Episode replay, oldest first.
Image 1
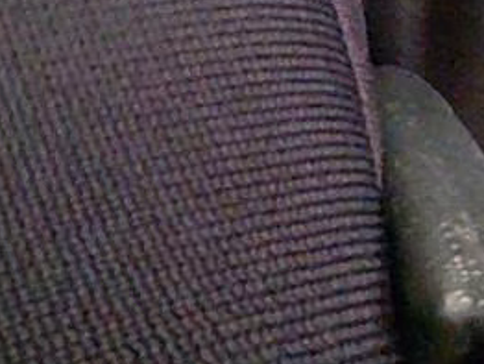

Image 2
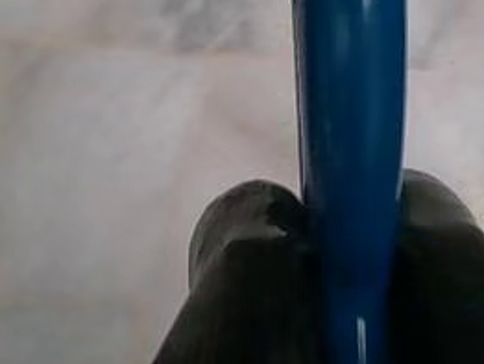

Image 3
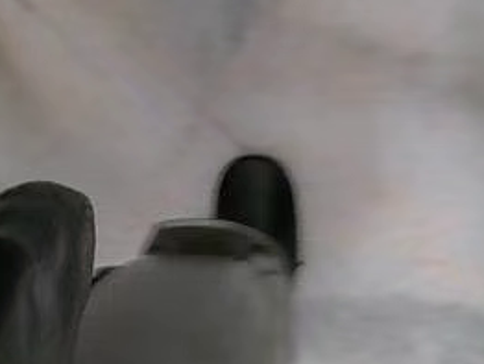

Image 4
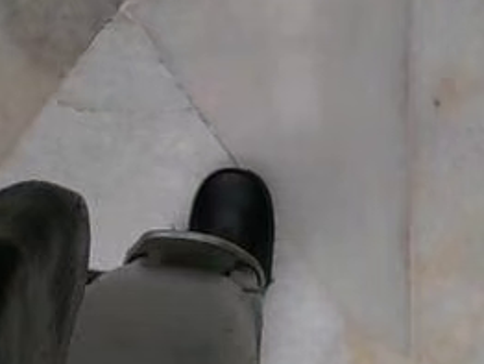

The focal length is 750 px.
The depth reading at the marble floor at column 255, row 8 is 612 millimeters.
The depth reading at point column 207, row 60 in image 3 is 619 millimeters.
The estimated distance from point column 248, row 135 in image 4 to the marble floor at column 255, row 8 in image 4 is 106 millimeters.
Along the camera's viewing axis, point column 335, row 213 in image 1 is 63 millimeters out.
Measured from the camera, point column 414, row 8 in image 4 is 604 millimeters away.
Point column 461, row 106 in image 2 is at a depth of 668 millimeters.
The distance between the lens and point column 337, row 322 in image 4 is 628 millimeters.
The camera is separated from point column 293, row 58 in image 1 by 64 millimeters.
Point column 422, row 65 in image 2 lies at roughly 673 millimeters from the camera.
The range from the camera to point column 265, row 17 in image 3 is 607 millimeters.
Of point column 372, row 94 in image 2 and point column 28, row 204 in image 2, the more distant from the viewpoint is point column 28, row 204 in image 2.
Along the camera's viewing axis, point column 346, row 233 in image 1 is 63 millimeters out.
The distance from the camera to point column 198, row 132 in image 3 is 627 millimeters.
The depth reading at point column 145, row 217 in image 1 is 61 millimeters.
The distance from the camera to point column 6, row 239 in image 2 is 667 millimeters.
